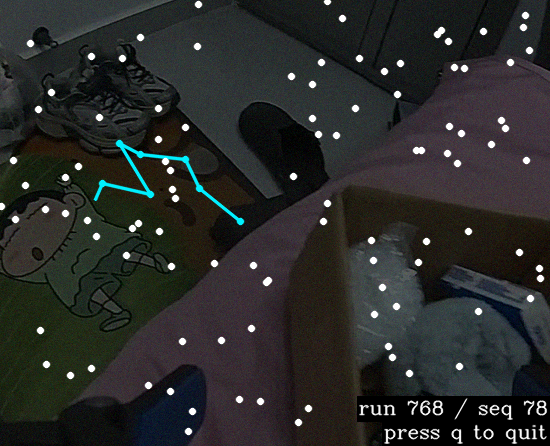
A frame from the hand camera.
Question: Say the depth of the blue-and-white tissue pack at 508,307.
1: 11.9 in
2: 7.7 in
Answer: 1

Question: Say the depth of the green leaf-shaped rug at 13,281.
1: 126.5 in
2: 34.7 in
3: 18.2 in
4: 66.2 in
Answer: 2

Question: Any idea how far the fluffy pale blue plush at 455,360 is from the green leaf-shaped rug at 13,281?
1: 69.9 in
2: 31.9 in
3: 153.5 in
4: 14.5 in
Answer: 2

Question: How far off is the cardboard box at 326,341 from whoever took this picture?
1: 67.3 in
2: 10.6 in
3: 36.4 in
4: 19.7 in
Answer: 2

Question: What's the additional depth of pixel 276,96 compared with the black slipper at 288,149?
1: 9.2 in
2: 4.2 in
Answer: 1

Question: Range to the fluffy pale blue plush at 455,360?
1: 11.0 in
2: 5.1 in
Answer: 1

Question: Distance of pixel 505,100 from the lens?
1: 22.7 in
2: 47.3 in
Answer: 1

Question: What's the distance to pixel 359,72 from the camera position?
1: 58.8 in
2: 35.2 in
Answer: 1

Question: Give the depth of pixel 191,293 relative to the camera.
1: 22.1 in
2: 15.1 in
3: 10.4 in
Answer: 2

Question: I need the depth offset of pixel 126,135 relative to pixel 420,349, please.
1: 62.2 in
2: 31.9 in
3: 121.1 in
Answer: 2

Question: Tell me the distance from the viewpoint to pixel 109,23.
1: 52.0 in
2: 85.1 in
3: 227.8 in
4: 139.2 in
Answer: 1

